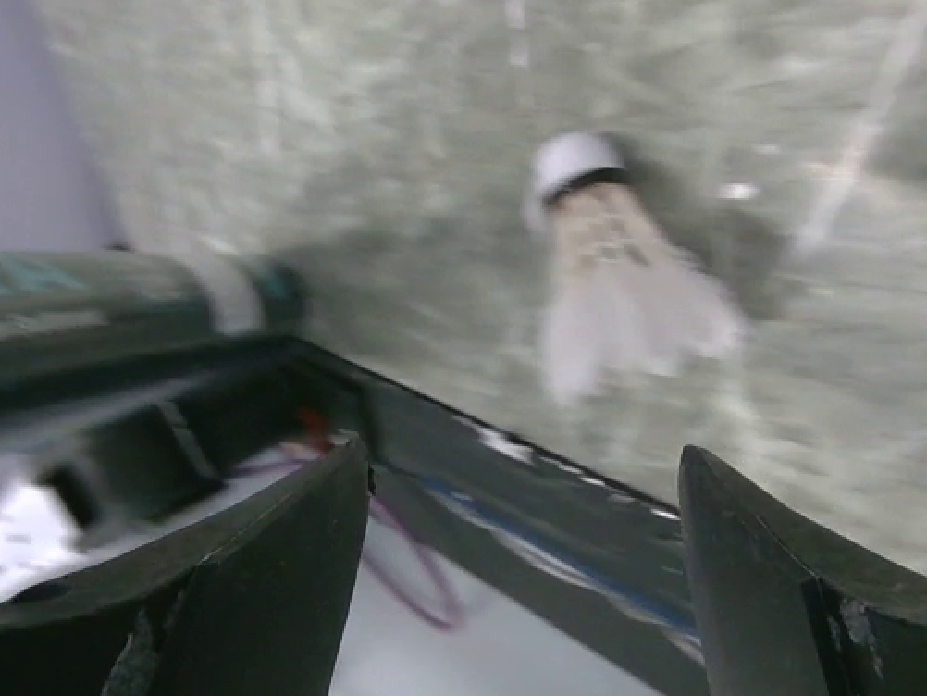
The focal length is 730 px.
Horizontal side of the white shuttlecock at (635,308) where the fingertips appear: left
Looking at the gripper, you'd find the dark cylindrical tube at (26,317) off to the left in this shot.
